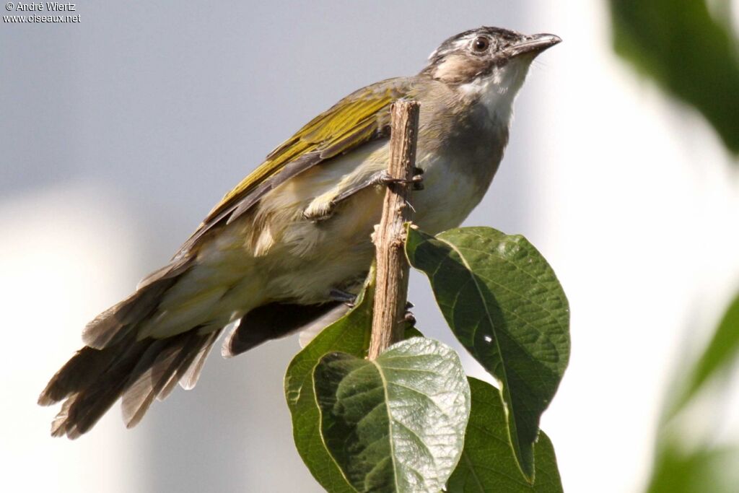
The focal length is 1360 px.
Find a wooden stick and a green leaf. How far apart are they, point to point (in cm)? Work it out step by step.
Wooden stick: at (395, 230), depth ≈ 42.0 cm
Green leaf: at (501, 316), depth ≈ 39.0 cm
Gap in the image plane ≈ 3.9 cm
Depth gap = 42.0 - 39.0 = 3.0 cm
Distance = √(gap in the image plane² + depth gap²) = √(3.9² + 3.0²) = 4.9 cm
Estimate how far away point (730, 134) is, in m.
0.318
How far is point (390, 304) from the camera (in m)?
0.413
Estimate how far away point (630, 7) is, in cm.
33.9
